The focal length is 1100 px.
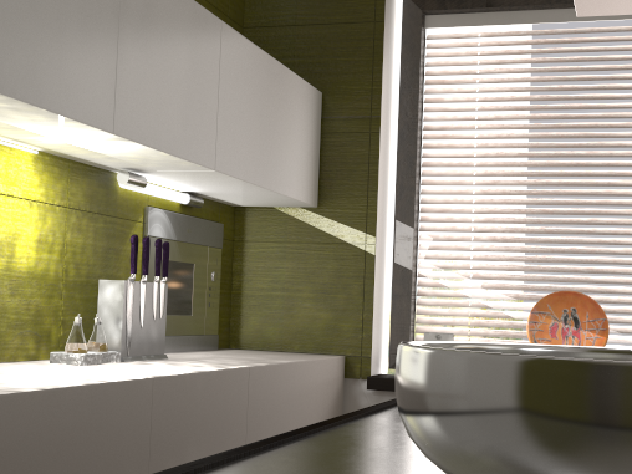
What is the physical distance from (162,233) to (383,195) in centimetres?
99

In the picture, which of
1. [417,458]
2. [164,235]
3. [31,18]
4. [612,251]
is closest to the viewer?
[417,458]

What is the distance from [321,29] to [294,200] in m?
0.72

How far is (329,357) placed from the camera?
12.6 feet

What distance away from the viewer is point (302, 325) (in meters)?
4.13

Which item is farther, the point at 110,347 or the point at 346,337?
the point at 346,337

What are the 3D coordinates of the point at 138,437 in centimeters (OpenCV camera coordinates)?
(-38, 43, 236)

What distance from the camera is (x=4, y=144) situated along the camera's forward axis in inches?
105

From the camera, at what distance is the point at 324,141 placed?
4.16 m

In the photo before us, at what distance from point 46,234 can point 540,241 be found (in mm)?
1965

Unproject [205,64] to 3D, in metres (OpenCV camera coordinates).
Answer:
(-0.30, -0.48, 3.03)

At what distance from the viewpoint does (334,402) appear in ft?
12.9

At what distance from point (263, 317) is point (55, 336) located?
1348 mm

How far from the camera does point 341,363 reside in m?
4.01

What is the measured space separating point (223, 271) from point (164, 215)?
0.62 metres

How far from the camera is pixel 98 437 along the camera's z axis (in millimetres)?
2183

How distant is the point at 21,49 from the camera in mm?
2115

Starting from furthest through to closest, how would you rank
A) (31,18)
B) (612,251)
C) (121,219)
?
1. (612,251)
2. (121,219)
3. (31,18)

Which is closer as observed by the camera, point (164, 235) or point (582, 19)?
point (164, 235)

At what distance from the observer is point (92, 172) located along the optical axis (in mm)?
3112

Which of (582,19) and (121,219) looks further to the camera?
(582,19)

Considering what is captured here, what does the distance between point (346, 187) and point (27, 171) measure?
5.23 ft

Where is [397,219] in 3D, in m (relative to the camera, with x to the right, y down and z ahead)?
(0.31, -0.07, 4.22)
